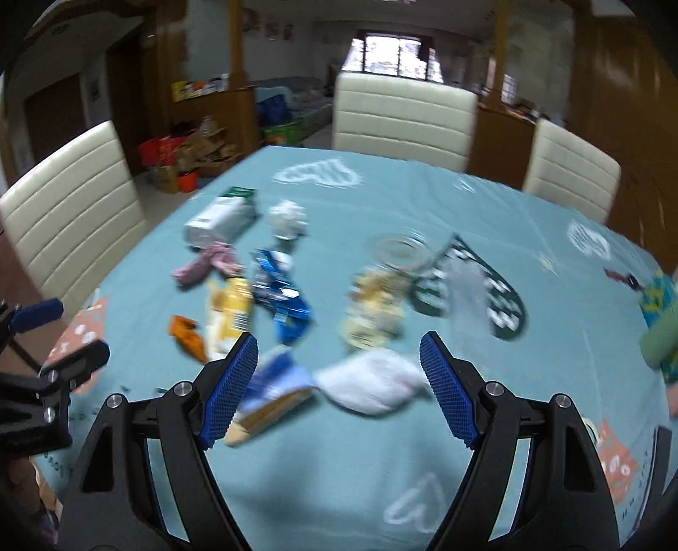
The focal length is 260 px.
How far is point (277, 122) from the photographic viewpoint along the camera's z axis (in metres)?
2.33

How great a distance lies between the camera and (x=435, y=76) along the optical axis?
4.05 metres

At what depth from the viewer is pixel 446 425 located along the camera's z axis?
16.2 cm

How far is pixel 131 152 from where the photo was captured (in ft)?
7.47

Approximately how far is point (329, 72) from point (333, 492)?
6.25m

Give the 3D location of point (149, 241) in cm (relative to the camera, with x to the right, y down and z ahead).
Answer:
(-28.4, -4.5, 31.7)

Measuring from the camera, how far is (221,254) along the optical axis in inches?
10.59

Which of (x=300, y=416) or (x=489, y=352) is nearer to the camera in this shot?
(x=300, y=416)

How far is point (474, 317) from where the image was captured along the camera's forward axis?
0.712 ft

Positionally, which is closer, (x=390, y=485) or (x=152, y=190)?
(x=390, y=485)

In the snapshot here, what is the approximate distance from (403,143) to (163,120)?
247.7 centimetres

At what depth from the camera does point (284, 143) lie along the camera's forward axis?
238.3 centimetres

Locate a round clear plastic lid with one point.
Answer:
(399, 250)

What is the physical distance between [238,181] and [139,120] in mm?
3081

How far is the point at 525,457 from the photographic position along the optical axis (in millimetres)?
130

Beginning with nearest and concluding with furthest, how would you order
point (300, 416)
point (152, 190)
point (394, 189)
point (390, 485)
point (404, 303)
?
point (390, 485) → point (300, 416) → point (404, 303) → point (394, 189) → point (152, 190)

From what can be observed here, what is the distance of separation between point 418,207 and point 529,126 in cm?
177.1

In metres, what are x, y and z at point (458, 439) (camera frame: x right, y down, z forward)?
(0.091, 0.127, 0.153)
